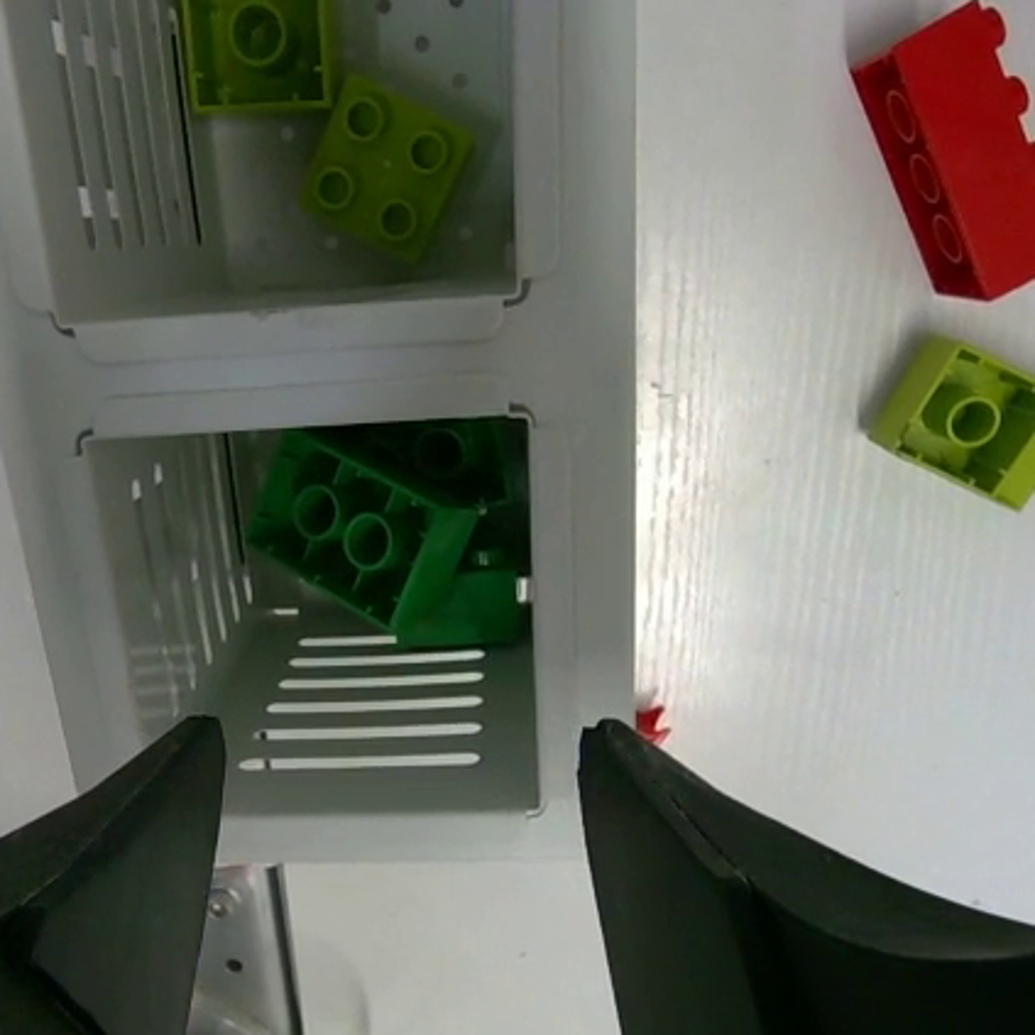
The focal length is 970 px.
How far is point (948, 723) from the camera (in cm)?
30.1
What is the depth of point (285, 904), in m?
0.354
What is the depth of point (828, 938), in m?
0.064
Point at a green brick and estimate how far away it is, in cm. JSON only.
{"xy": [967, 414], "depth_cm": 25.3}
